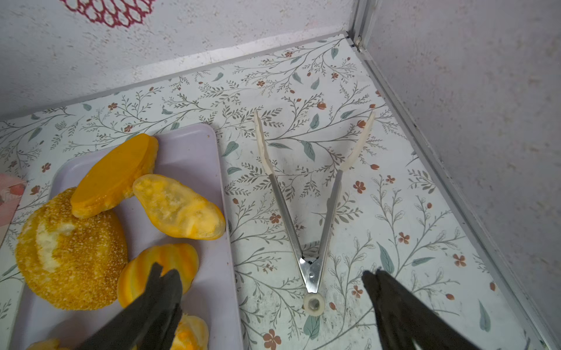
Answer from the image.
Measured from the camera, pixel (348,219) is 0.265 metres away.
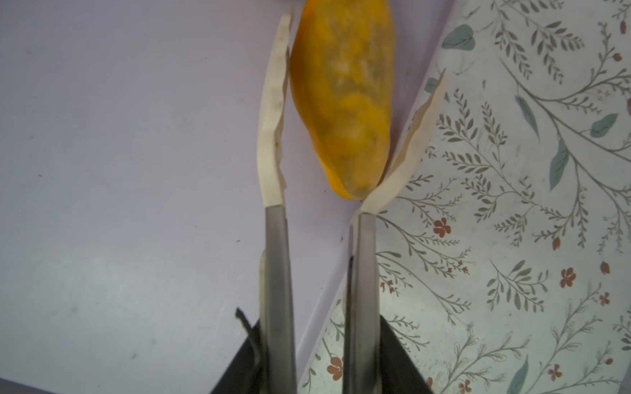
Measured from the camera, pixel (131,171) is 0.153 metres away.
